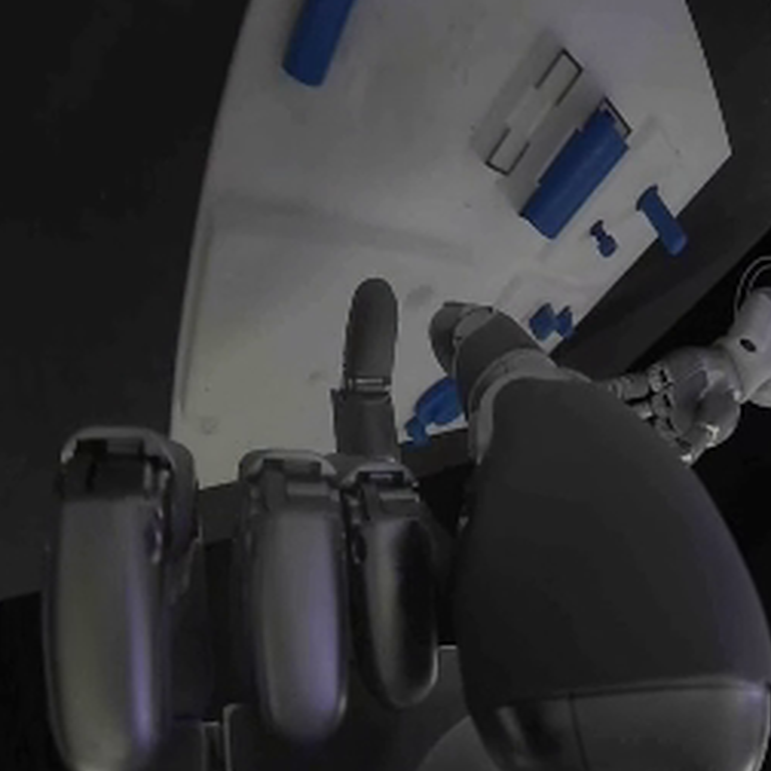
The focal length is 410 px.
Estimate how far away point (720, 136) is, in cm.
27.0
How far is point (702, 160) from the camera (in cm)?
28.2
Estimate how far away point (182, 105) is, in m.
0.10
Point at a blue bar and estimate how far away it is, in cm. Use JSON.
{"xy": [582, 163], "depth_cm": 18.2}
